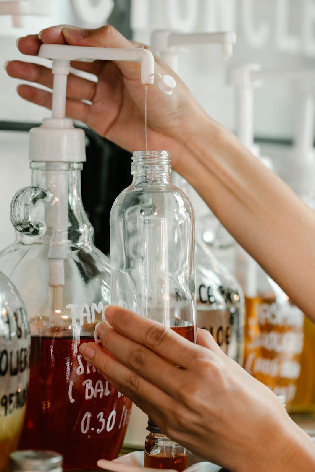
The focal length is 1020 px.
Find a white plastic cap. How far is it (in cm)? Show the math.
Position in the image: (57, 142)
Endpoints: (29, 140), (85, 143)
Size in the image = √((85 − 29)² + (143 − 140)²) = 56 px
Physical size ≈ 4.6 cm
Distance = focal length × physical size / size in the image = 1020 × 4.6 / 56 = 83.8 cm
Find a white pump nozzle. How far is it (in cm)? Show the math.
Position in the image: (102, 56)
Endpoints: (40, 48), (153, 63)
Size in the image = √((153 − 40)² + (63 − 48)²) = 114 px
Physical size ≈ 9.2 cm
Distance = focal length × physical size / size in the image = 1020 × 9.2 / 114 = 82.3 cm
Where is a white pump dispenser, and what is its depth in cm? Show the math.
Position in the image: (72, 139)
Endpoints: (49, 284), (97, 48)
Size in the image = √((97 − 49)² + (284 − 48)²) = 241 px
Physical size ≈ 19.7 cm
Distance = focal length × physical size / size in the image = 1020 × 19.7 / 241 = 83.4 cm
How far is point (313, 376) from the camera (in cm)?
121.4
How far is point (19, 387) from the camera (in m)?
0.736
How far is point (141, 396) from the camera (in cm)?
74.1
